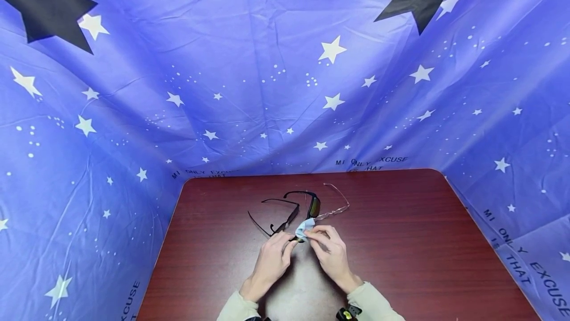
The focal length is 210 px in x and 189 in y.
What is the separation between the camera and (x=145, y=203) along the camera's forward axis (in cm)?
61.0

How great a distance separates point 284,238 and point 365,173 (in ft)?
1.684

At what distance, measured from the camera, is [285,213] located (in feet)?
2.380

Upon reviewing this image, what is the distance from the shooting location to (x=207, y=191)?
0.798m

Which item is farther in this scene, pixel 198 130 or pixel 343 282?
pixel 198 130

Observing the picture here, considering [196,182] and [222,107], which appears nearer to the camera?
[222,107]

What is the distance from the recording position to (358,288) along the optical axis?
42.8 centimetres

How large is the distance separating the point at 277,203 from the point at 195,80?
503 millimetres

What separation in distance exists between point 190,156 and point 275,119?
1.130ft

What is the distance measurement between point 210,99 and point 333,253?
47.3 centimetres

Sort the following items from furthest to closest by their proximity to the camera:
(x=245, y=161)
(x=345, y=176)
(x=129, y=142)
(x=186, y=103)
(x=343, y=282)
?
(x=345, y=176), (x=245, y=161), (x=129, y=142), (x=186, y=103), (x=343, y=282)

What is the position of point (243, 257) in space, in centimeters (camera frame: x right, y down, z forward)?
(-10.5, 32.6, 63.2)

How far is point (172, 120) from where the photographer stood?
56.7cm

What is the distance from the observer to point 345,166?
807mm

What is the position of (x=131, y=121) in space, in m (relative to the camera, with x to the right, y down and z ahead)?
(-0.379, -0.110, 0.541)

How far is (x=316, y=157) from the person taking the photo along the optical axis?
73.9 cm

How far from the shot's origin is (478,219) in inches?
25.41

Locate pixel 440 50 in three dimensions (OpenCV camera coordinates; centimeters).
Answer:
(35.6, -26.8, 46.0)

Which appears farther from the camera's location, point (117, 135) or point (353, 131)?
point (353, 131)

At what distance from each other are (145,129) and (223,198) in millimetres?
352

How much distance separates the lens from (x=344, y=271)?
45.2cm

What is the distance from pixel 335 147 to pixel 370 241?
33.7 cm

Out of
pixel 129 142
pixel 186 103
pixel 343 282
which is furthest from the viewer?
pixel 129 142
